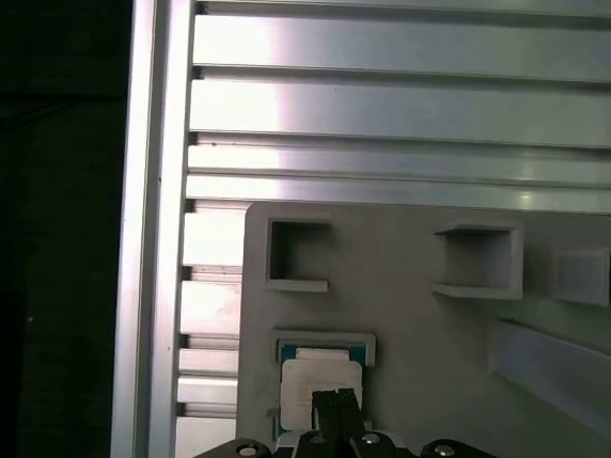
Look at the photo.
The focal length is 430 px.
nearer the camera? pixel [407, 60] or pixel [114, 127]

Pixel [407, 60] is the nearer one.

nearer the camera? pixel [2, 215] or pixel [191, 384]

Pixel [191, 384] is the nearer one.

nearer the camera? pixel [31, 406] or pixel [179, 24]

Pixel [179, 24] is the nearer one.

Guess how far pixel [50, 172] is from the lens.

1.111 m from the camera.

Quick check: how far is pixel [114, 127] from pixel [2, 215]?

0.373 m

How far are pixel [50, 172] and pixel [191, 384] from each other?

I get 1.078 m.

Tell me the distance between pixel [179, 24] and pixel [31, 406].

It comes to 1.178 m.

